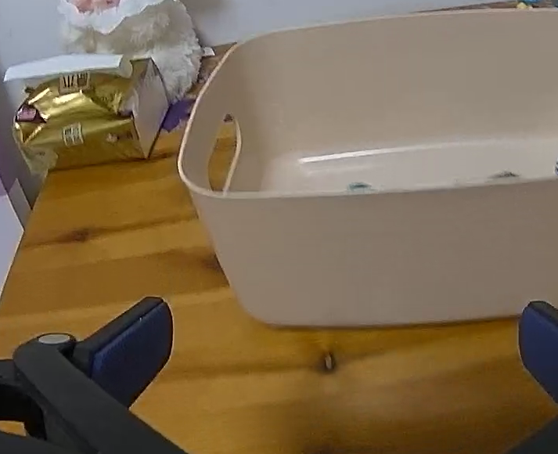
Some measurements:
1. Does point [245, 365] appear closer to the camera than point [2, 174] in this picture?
yes
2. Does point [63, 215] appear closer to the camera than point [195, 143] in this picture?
no
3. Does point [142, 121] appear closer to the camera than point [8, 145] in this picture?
yes
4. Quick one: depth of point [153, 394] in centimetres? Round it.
Maybe 35 cm.
